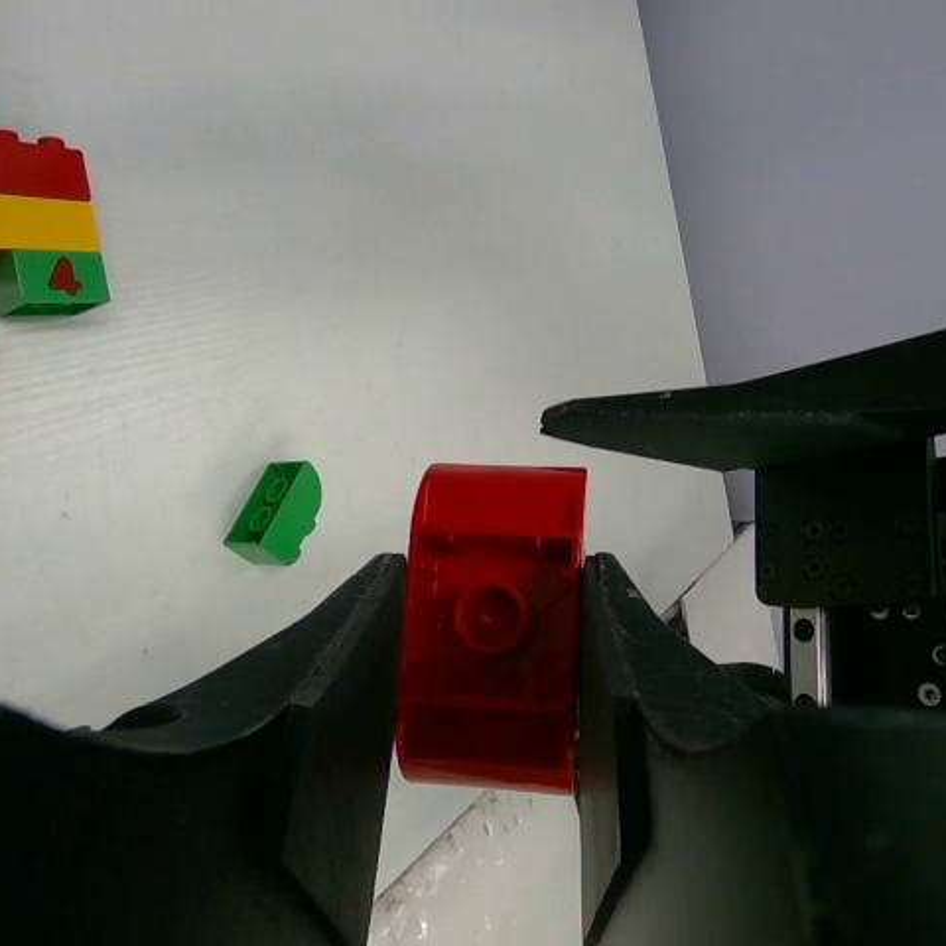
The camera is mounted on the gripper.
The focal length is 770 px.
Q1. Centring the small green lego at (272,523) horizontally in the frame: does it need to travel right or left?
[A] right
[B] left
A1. A

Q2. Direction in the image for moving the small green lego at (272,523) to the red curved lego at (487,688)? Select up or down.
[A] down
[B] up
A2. A

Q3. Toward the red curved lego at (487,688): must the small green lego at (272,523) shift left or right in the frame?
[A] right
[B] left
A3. A

